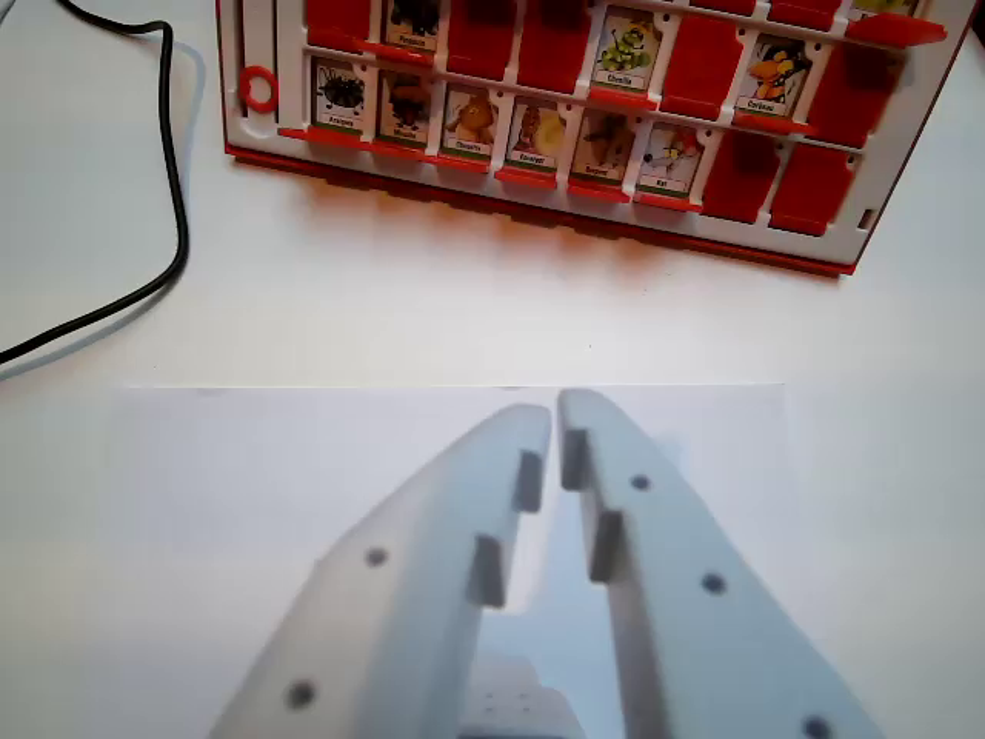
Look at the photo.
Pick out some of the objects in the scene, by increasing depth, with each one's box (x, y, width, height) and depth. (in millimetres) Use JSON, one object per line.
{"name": "white paper sheet", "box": [8, 386, 797, 353], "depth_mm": 216}
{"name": "red board game", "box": [217, 0, 759, 274], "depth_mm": 229}

